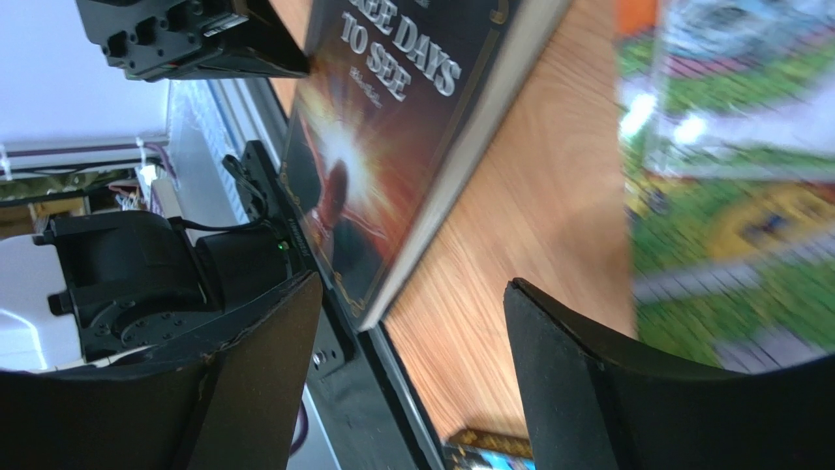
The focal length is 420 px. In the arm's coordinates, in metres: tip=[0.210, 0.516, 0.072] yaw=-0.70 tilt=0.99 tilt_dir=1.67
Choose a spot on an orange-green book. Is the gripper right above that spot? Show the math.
Orange-green book: pixel (725, 195)
Where the gripper would land: (504, 250)
Gap right in the picture ≈ 0.085 m
Gap up in the picture ≈ 0.040 m
Picture right, in the arm's axes = (cos(yaw), sin(yaw)) = (cos(-0.70), sin(-0.70)) = (0.765, -0.644)
Picture up, in the arm's axes = (-sin(yaw), cos(yaw)) = (0.644, 0.765)
Move = gap right × picture right + gap up × picture up = 0.085 × (0.765, -0.644) + 0.040 × (0.644, 0.765) = (0.091, -0.024) m
Target = tip + move = (0.210, 0.516) + (0.091, -0.024) = (0.301, 0.492) m
Distance to move = √(0.091² + (-0.024)²) = 0.094 m
Lined up (within 0.02 m)? 0.094 ≥ 0.02, so no
